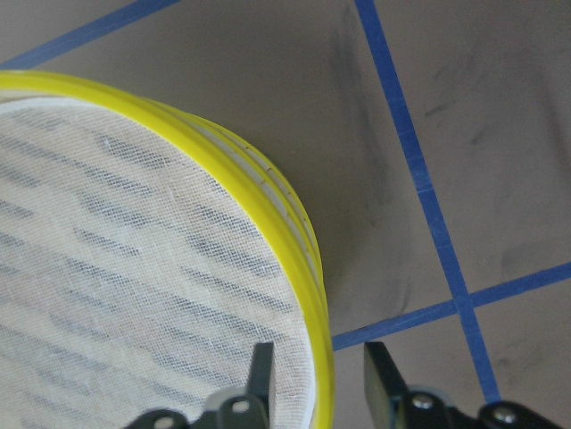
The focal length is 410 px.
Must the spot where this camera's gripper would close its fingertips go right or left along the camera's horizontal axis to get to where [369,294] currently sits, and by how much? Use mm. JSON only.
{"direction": "right", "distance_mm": 40}

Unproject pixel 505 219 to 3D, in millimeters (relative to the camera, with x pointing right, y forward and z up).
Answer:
(130, 250, -5)

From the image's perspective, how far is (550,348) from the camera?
26.2 centimetres

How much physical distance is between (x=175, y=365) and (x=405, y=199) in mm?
159

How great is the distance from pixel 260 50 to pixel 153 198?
121 mm

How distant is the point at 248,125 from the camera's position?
0.252m

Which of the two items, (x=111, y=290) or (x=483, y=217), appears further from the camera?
(x=483, y=217)

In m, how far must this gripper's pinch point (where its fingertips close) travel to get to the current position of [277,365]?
0.030

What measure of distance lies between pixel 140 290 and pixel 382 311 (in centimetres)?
15.4

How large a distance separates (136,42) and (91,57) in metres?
0.030

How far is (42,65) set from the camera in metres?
0.256

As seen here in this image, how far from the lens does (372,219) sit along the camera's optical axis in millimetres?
256

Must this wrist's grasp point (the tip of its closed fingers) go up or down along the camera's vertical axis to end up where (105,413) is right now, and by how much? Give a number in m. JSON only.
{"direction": "down", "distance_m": 0.034}

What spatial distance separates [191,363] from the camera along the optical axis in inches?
7.31

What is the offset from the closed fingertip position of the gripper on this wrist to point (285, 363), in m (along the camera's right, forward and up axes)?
(-0.013, 0.022, -0.007)

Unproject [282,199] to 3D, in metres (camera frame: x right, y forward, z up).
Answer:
(-0.004, 0.174, 0.005)

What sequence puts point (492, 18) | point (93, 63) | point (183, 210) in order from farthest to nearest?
point (93, 63) → point (492, 18) → point (183, 210)

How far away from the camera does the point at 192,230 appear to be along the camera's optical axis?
0.575 feet

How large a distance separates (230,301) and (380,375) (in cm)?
7.5

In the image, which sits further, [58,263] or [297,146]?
[297,146]

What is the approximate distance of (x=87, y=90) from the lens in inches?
5.24

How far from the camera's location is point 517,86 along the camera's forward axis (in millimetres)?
237

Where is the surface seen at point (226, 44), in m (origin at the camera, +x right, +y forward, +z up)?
(-0.039, 0.245, 0.100)

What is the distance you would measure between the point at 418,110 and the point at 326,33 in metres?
0.071

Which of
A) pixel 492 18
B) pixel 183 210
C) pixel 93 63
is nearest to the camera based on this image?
pixel 183 210

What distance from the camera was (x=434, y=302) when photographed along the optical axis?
26.2 cm
